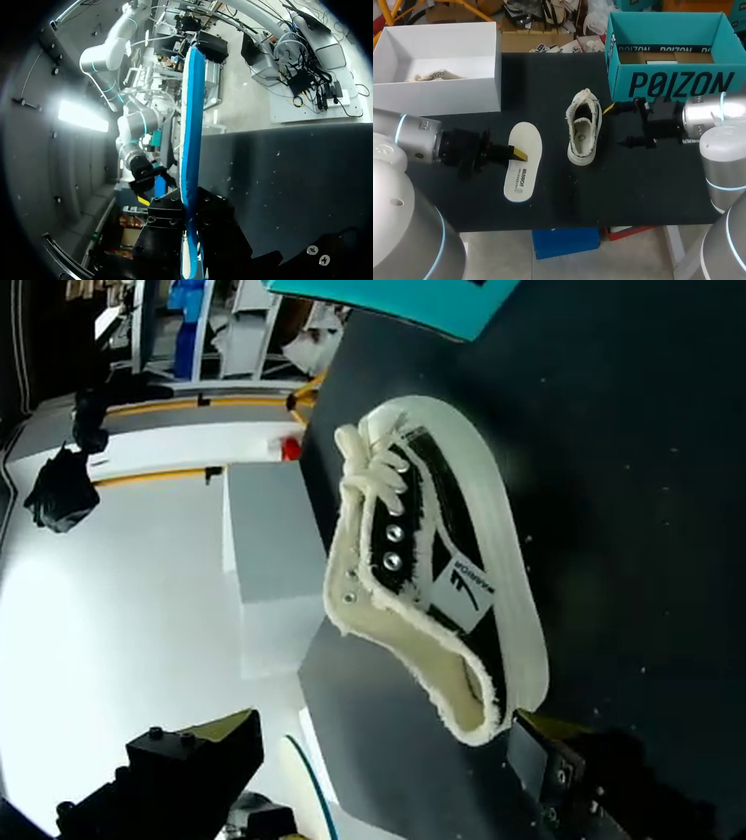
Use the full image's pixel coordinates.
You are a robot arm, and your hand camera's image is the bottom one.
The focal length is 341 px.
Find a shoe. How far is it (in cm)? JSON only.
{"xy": [426, 578], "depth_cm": 18.3}
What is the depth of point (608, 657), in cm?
15.7
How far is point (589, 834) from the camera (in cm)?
5.1
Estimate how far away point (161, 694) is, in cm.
134.1
